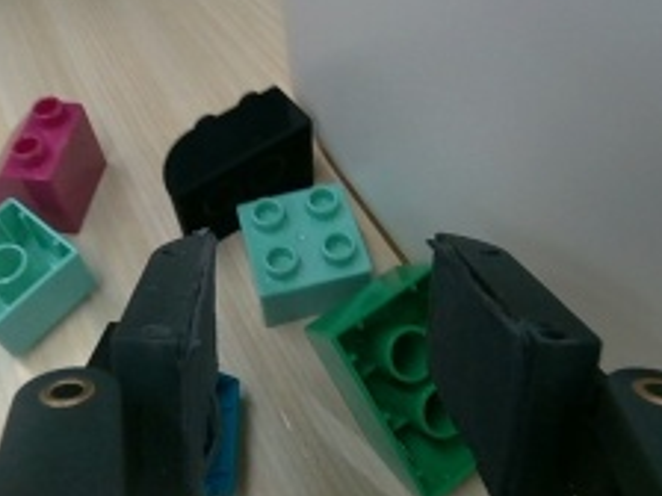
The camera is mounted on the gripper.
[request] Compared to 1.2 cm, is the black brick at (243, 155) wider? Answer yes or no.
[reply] yes
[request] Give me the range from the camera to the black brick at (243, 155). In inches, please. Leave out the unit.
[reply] 7.2
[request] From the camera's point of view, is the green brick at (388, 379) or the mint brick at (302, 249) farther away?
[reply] mint brick
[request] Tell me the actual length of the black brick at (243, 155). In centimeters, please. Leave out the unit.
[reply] 4.6
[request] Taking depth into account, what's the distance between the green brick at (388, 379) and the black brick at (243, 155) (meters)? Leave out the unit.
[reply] 0.074
